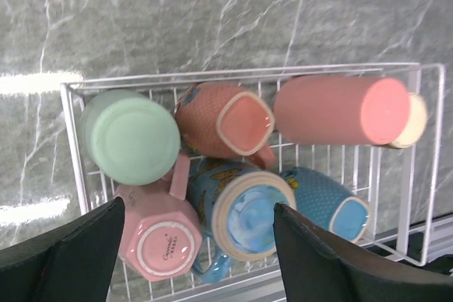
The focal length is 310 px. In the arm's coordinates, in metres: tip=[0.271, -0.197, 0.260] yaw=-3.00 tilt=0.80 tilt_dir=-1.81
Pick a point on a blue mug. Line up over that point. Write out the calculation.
Blue mug: pixel (233, 196)
Going straight down, the gripper lands at: (165, 180)
Error right in the image: about 0.061 m
Error up in the image: about -0.019 m
Image right, in the arm's axes = (cos(yaw), sin(yaw)) = (cos(-3.00), sin(-3.00)) = (-0.990, -0.141)
Image up, in the arm's axes = (-sin(yaw), cos(yaw)) = (0.141, -0.990)
Move = error right * image right + error up * image up = 0.061 * (-0.990, -0.141) + (-0.019) * (0.141, -0.990) = (-0.063, 0.010) m
Target = tip + move = (0.271, -0.197) + (-0.063, 0.010) = (0.208, -0.187) m
Length of the move = sqrt((-0.063)^2 + 0.010^2) = 0.064 m
Already lined up (within 0.02 m)? 0.064 >= 0.02, so no
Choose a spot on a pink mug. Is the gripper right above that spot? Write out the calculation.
Pink mug: pixel (224, 121)
Going straight down, the gripper lands at: (165, 180)
Error right in the image: about 0.056 m
Error up in the image: about 0.044 m
Image right, in the arm's axes = (cos(yaw), sin(yaw)) = (cos(-3.00), sin(-3.00)) = (-0.990, -0.141)
Image up, in the arm's axes = (-sin(yaw), cos(yaw)) = (0.141, -0.990)
Move = error right * image right + error up * image up = 0.056 * (-0.990, -0.141) + 0.044 * (0.141, -0.990) = (-0.049, -0.051) m
Target = tip + move = (0.271, -0.197) + (-0.049, -0.051) = (0.222, -0.248) m
Length of the move = sqrt((-0.049)^2 + (-0.051)^2) = 0.071 m
Lined up (within 0.02 m)? 0.071 >= 0.02, so no
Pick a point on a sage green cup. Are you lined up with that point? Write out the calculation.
Sage green cup: pixel (129, 135)
Going straight down, the gripper lands at: (165, 180)
Error right in the image: about -0.024 m
Error up in the image: about 0.033 m
Image right, in the arm's axes = (cos(yaw), sin(yaw)) = (cos(-3.00), sin(-3.00)) = (-0.990, -0.141)
Image up, in the arm's axes = (-sin(yaw), cos(yaw)) = (0.141, -0.990)
Move = error right * image right + error up * image up = -0.024 * (-0.990, -0.141) + 0.033 * (0.141, -0.990) = (0.028, -0.029) m
Target = tip + move = (0.271, -0.197) + (0.028, -0.029) = (0.299, -0.226) m
Length of the move = sqrt(0.028^2 + (-0.029)^2) = 0.040 m
Lined up (within 0.02 m)? 0.040 >= 0.02, so no
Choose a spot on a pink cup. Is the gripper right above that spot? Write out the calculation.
Pink cup: pixel (319, 109)
Going straight down, the gripper lands at: (165, 180)
Error right in the image: about 0.168 m
Error up in the image: about 0.058 m
Image right, in the arm's axes = (cos(yaw), sin(yaw)) = (cos(-3.00), sin(-3.00)) = (-0.990, -0.141)
Image up, in the arm's axes = (-sin(yaw), cos(yaw)) = (0.141, -0.990)
Move = error right * image right + error up * image up = 0.168 * (-0.990, -0.141) + 0.058 * (0.141, -0.990) = (-0.158, -0.081) m
Target = tip + move = (0.271, -0.197) + (-0.158, -0.081) = (0.113, -0.278) m
Length of the move = sqrt((-0.158)^2 + (-0.081)^2) = 0.178 m
Lined up (within 0.02 m)? 0.178 >= 0.02, so no
